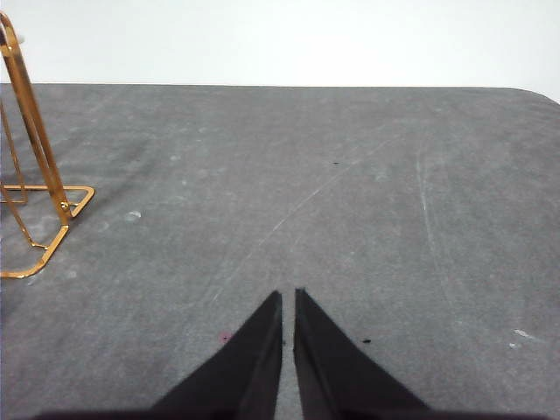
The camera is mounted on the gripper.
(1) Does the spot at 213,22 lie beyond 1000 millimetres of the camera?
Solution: nope
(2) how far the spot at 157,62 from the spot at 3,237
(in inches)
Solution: 17
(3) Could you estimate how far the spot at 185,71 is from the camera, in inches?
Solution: 27
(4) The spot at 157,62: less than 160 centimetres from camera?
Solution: yep
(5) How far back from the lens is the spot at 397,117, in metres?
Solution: 0.57
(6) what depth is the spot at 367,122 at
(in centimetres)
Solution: 55
